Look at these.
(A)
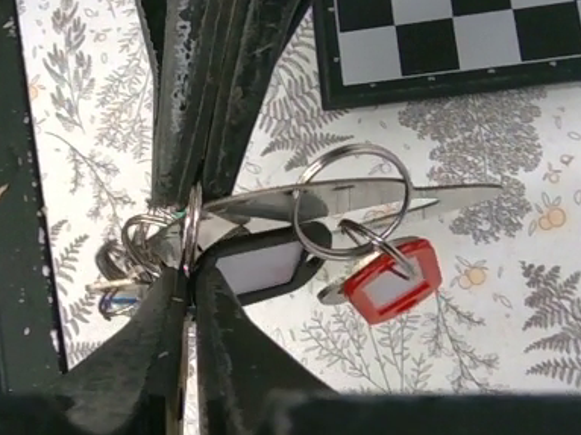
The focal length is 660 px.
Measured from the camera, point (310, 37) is 18.0 inches away.
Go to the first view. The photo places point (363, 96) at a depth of 16.8 inches.
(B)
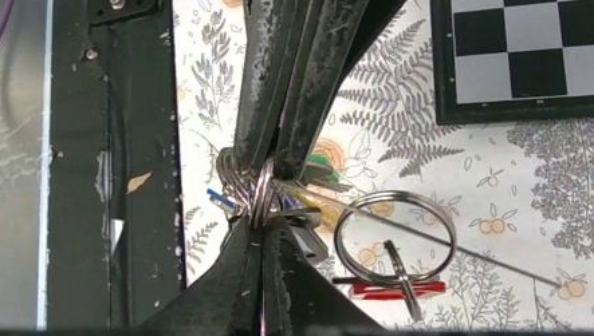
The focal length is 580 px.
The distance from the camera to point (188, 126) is 19.0 inches.
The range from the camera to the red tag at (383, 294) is 15.9 inches.
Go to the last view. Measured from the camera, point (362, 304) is 16.2 inches away.
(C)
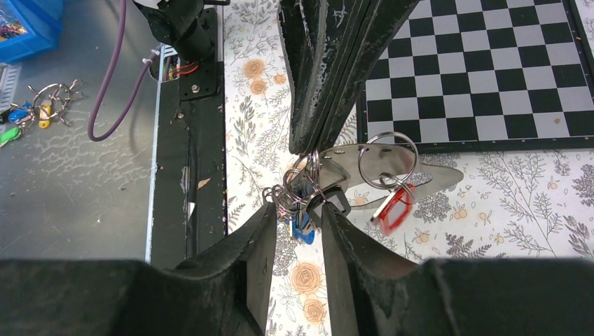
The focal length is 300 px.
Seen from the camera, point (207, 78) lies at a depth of 21.1 inches.
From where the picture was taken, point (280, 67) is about 20.6 inches away.
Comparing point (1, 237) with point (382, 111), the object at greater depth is point (1, 237).
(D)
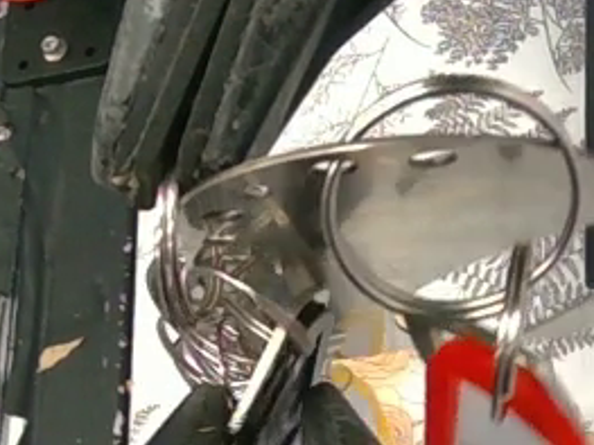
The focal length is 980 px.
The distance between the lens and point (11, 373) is 18.2 inches.
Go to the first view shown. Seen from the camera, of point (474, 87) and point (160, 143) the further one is point (474, 87).
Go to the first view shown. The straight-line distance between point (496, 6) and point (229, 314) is 14.8 inches.
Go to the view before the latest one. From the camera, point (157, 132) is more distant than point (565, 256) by 6.6 inches.
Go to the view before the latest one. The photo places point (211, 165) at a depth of 19.1 inches.
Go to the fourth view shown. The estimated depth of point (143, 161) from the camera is 3.8 inches.
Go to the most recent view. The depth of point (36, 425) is 17.6 inches.
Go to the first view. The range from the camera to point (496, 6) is 16.8 inches.
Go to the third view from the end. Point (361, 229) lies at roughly 16.8 inches from the camera.
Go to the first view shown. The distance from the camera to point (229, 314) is 4.4 inches.
